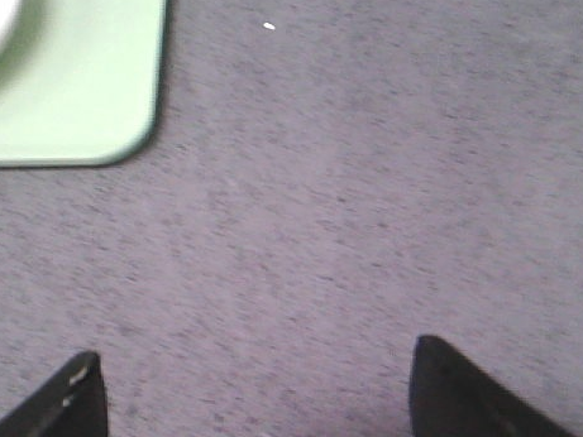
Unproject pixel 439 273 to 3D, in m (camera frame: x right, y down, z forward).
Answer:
(0.075, 0.028, 0.324)

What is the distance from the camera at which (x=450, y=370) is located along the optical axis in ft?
0.328

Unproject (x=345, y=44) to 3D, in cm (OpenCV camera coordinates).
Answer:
(3.5, -11.3, 40.9)

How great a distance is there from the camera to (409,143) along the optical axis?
36.7 cm

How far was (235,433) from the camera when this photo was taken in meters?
0.283

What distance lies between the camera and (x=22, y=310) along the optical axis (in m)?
0.314

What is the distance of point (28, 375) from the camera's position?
29.6cm

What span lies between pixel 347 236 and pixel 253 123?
3.73 inches

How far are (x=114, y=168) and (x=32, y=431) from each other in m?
0.291

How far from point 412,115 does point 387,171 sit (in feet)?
0.144

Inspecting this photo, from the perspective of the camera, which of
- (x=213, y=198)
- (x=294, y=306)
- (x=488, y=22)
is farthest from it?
(x=488, y=22)

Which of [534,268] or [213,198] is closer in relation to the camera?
[534,268]

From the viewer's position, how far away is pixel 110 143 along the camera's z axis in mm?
358

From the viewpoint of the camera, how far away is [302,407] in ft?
0.948

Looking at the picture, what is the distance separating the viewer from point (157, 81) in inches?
15.12

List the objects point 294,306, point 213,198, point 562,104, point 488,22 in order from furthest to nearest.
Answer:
point 488,22
point 562,104
point 213,198
point 294,306

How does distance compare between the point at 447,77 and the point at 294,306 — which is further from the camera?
the point at 447,77

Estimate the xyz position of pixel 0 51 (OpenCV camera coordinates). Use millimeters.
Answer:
(-181, -104, 380)

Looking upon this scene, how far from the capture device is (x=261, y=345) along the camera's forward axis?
0.304 meters

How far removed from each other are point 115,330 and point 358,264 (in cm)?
12.9

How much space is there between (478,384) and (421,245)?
24.1 cm

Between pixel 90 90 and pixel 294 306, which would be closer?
pixel 294 306

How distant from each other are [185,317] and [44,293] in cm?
7.6
